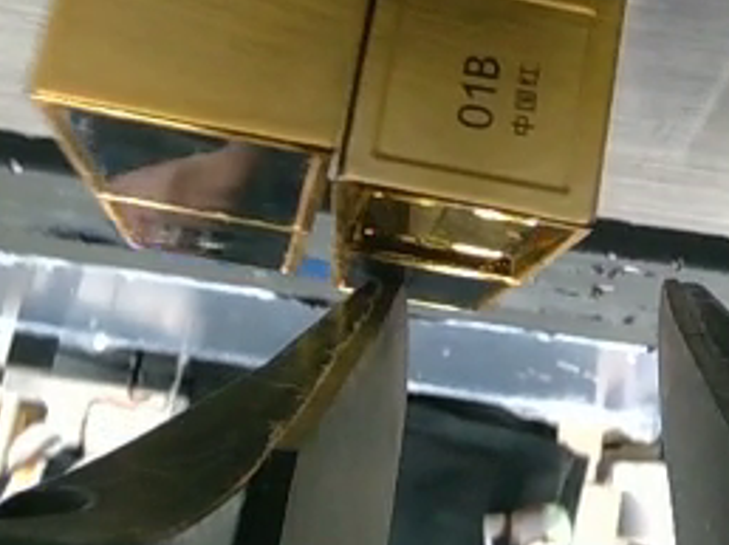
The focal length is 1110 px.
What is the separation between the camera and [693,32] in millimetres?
103

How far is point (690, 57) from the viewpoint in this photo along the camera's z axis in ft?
0.359

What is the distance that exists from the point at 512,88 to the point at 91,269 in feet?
0.907

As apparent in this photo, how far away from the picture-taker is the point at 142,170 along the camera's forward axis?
102mm

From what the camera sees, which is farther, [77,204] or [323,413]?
[77,204]

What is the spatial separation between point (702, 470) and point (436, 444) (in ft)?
2.834

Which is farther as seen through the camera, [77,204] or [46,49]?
[77,204]

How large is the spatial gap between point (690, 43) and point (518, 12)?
23mm

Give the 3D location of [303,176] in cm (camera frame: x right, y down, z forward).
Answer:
(-0.5, -0.8, 9.4)

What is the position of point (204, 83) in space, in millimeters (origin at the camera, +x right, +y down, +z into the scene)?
(-12, -14, 85)

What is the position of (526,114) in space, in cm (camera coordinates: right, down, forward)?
(1.4, -1.3, 9.2)

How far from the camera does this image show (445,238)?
0.379ft

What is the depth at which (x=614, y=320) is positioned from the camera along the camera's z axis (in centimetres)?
28.5

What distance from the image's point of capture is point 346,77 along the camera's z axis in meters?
0.086

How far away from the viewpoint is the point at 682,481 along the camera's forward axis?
113 mm

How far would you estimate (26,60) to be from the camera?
159 mm

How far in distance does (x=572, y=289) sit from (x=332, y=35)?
18.9cm

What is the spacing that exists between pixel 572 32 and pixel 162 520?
0.171 ft

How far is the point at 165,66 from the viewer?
3.32 inches
